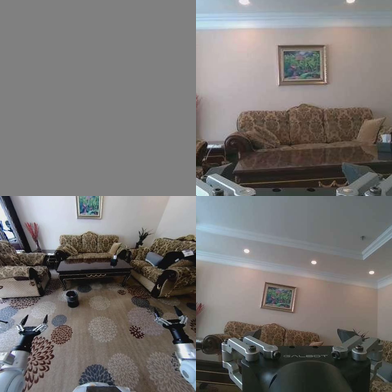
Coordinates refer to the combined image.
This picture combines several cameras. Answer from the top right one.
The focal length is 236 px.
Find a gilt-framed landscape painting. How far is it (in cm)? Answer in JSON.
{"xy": [302, 64], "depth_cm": 371.2}
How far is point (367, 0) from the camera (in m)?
3.353
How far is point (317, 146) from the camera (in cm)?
307.6
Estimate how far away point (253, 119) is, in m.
3.359
